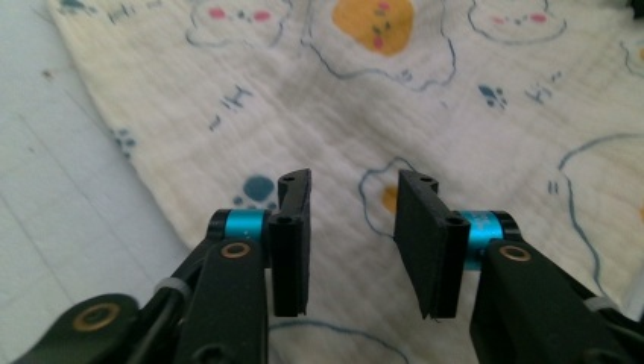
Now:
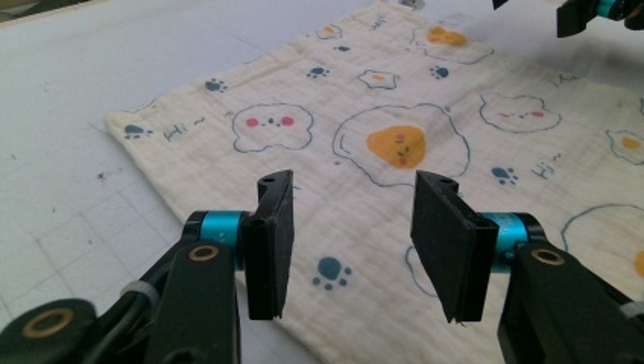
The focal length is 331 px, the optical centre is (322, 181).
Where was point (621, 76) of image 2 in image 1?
out of view
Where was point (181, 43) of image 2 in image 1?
out of view
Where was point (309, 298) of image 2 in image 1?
hidden
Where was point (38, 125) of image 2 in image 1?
out of view
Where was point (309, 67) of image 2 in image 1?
out of view
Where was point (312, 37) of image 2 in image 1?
out of view
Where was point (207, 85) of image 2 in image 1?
out of view
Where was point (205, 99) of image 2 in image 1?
out of view
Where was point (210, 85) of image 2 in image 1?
out of view
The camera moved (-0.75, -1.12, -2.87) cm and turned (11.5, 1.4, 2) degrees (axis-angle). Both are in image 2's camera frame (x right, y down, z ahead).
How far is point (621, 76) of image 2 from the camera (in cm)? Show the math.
In image 1: out of view, so can't triangulate
Depth by eye ≈ 27.8 cm
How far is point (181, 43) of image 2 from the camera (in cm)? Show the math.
In image 1: out of view, so can't triangulate
Depth by eye ≈ 28.7 cm
